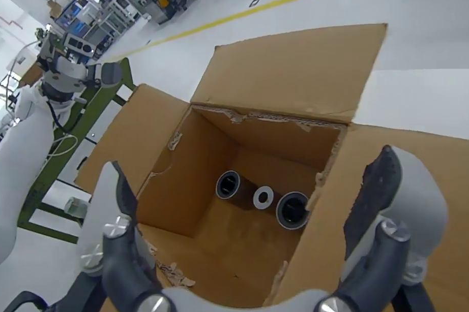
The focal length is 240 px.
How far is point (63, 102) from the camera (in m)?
0.513
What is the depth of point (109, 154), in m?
0.429
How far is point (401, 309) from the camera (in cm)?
7.5
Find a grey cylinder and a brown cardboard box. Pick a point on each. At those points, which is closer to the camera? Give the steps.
Grey cylinder: at (234, 188), depth: about 43.0 cm
Brown cardboard box: at (272, 108), depth: about 30.0 cm
Depths: 30.0 < 43.0
Closer: brown cardboard box
